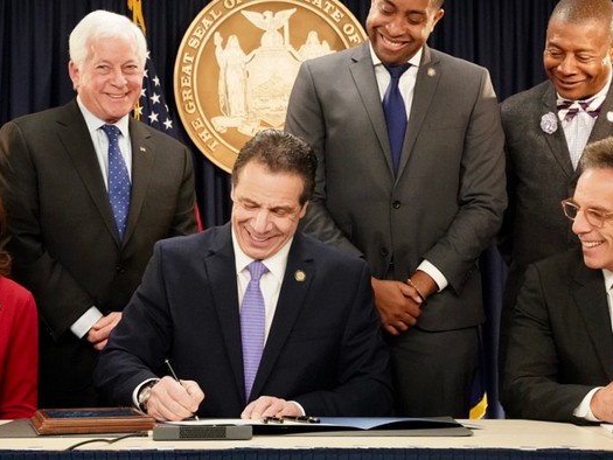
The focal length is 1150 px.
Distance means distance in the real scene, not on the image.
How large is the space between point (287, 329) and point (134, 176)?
114cm

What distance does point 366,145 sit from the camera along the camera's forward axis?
3784 mm

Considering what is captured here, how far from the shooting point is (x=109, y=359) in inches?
121

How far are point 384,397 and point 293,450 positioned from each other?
89cm

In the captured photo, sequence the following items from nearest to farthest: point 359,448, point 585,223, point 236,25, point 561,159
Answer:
point 359,448 < point 585,223 < point 561,159 < point 236,25

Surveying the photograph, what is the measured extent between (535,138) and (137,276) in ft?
4.72

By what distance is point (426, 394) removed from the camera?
12.2ft

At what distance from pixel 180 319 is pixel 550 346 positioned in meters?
1.01

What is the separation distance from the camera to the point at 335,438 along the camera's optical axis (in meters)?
2.45

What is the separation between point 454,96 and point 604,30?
1.78 ft

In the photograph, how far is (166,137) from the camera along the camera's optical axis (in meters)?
4.21

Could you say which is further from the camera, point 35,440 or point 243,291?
point 243,291

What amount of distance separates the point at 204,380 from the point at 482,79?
152cm

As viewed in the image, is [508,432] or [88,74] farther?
[88,74]

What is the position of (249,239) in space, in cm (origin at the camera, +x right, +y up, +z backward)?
(-16, -3, -314)

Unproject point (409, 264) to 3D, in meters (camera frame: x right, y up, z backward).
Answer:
(0.33, -0.11, -3.74)

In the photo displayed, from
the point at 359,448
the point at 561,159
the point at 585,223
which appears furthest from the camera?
the point at 561,159

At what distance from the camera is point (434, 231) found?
3759mm

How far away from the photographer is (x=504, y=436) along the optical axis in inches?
100

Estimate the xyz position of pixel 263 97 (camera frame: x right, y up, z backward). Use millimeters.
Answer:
(-226, 693, -6015)

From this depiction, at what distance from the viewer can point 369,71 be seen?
3.87m

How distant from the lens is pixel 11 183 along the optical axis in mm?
3888

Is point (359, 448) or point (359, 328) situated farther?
point (359, 328)
